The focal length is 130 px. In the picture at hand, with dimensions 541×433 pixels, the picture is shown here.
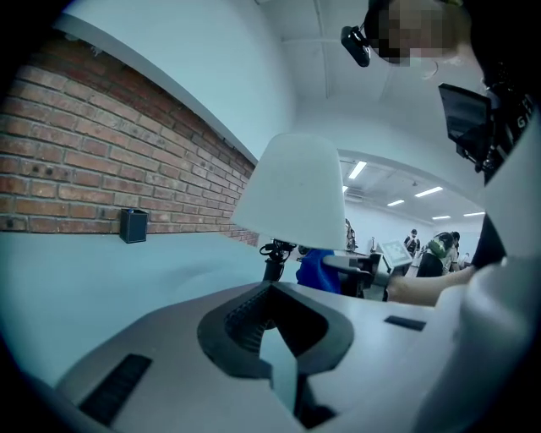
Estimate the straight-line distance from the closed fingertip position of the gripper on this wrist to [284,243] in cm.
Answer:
14.0

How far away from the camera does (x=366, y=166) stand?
323.6 cm

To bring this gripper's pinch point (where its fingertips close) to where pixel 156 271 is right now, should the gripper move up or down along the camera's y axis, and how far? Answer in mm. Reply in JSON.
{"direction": "down", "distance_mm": 104}

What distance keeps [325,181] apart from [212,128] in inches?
34.30

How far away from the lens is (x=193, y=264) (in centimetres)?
40.2

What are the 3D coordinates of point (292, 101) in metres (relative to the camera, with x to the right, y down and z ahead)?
(0.363, -1.771, 1.515)

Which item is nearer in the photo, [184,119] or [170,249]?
[170,249]

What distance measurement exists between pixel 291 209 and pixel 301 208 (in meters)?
0.013

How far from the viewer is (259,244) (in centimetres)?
181.5

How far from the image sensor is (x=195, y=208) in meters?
0.754

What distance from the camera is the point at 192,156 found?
2.093 ft

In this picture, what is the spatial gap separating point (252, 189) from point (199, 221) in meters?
0.764

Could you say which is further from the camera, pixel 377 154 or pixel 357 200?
pixel 357 200

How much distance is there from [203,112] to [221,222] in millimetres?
788

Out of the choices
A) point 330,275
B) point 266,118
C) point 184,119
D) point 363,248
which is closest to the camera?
point 330,275

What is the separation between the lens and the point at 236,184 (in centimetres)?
108.9

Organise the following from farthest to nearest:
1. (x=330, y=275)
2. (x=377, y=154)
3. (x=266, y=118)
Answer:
(x=377, y=154) → (x=266, y=118) → (x=330, y=275)

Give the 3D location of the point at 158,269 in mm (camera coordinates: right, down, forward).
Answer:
(-330, 154, 297)

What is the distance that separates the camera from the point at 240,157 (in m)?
1.053

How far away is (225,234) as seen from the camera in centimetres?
109.2

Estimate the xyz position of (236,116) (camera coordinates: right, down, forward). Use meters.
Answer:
(-0.212, -0.661, 0.688)

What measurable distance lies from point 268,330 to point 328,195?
0.925 feet

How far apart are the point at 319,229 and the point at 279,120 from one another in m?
1.611

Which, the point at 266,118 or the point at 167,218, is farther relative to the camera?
the point at 266,118

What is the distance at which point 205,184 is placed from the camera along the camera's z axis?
2.585 ft

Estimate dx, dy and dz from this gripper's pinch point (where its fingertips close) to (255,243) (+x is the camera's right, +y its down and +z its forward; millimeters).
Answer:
(-192, 299, 1648)

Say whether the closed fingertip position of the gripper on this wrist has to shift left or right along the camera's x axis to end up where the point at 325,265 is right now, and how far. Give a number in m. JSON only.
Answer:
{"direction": "right", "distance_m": 0.117}
